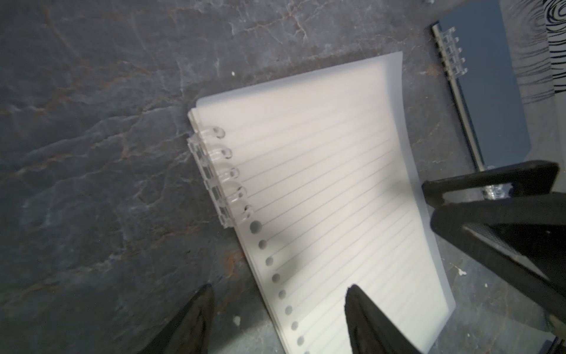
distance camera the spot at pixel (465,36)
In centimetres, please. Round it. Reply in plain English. The camera is separated from the spot at pixel (465,36) by 21 centimetres.
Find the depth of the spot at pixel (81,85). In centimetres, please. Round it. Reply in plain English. The distance between the lens and the spot at pixel (81,85) is 8 centimetres.
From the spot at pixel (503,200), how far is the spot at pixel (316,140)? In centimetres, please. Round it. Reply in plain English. Measured point to point, the spot at pixel (503,200) and the spot at pixel (316,140) are 10 centimetres apart.
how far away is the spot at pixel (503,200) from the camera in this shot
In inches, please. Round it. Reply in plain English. Along the camera's viewing axis, the spot at pixel (503,200) is 4 inches out.
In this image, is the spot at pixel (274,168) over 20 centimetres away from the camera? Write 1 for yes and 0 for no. 0
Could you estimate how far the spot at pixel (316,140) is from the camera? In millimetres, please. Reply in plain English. The distance from the camera to the spot at pixel (316,140) is 125 millimetres.
